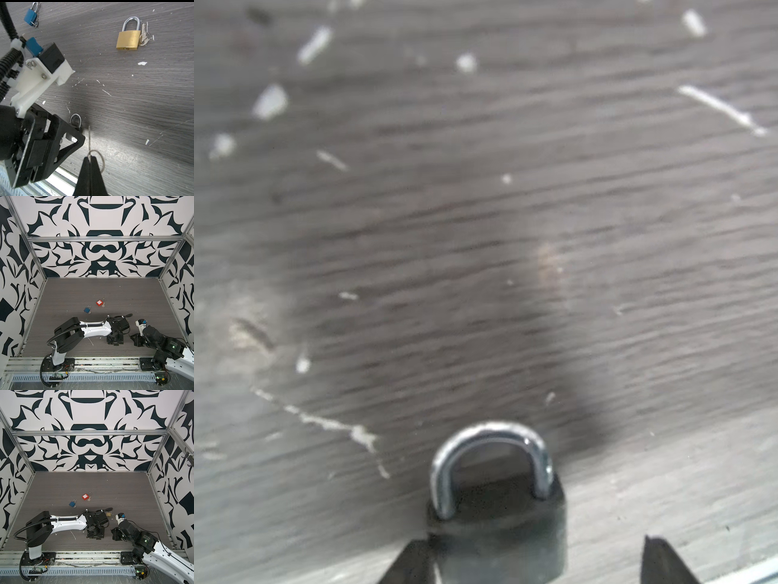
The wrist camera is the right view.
For the gripper to line up with the small grey padlock at pixel (x=500, y=552), what vertical move in the gripper's own frame is needed, in centimetres? Just the number. Use signs: + is down. -> -0.4
L/R offset to the small grey padlock at pixel (x=500, y=552) from the tips, in centimetres? Just the number. Positive means right. -> -0.7
